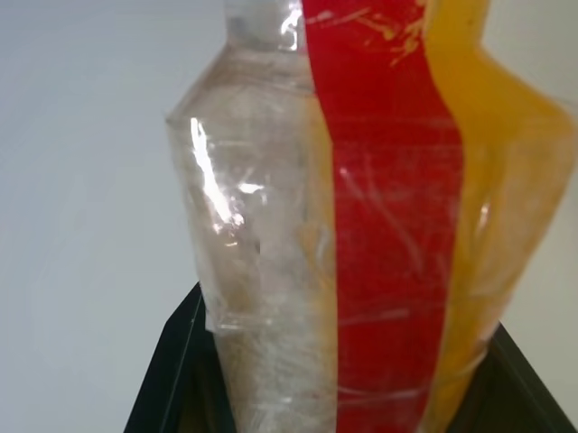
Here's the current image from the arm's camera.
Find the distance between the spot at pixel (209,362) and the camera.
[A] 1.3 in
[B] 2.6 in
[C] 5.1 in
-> B
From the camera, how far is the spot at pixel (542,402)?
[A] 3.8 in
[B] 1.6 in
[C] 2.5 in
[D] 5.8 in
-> C
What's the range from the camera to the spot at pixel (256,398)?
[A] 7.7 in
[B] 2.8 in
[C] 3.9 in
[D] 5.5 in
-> B
